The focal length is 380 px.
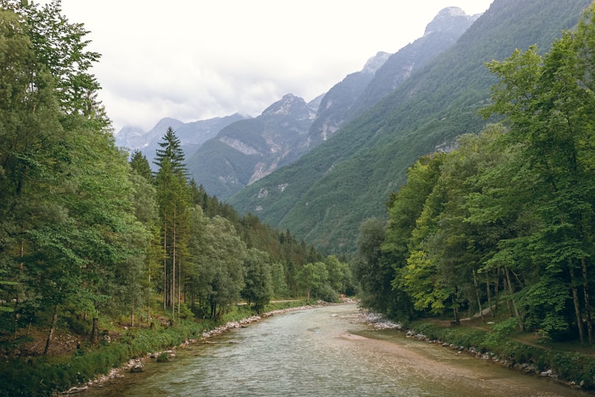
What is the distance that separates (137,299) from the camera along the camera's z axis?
31543mm

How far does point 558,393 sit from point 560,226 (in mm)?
8971

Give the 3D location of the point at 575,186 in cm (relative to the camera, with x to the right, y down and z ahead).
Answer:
(1673, -73, 2211)

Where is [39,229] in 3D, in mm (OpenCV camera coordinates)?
(-12181, 1508, 18704)

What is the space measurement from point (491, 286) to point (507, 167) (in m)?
25.8

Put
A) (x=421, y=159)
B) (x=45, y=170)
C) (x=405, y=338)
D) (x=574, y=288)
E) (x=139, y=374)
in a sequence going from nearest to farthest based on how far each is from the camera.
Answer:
(x=45, y=170) < (x=574, y=288) < (x=139, y=374) < (x=405, y=338) < (x=421, y=159)

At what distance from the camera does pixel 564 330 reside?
2379 centimetres

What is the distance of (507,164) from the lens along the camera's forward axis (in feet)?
85.5

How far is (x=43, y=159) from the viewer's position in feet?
63.7

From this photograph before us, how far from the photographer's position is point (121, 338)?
106ft

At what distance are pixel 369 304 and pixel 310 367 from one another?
34.1 m

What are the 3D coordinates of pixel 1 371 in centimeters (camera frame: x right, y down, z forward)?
(-1439, 847, 1910)

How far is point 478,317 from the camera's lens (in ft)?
140

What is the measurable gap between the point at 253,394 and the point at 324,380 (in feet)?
16.6

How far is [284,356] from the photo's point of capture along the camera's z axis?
32933 mm

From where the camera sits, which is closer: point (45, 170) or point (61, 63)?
point (45, 170)

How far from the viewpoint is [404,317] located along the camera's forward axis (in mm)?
55163

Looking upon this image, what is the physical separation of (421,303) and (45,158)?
40856mm

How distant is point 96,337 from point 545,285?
32.7m

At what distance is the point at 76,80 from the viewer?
23.2 meters

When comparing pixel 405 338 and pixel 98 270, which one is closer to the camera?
pixel 98 270

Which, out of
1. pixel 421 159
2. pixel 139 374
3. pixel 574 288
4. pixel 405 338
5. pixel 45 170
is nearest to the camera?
pixel 45 170
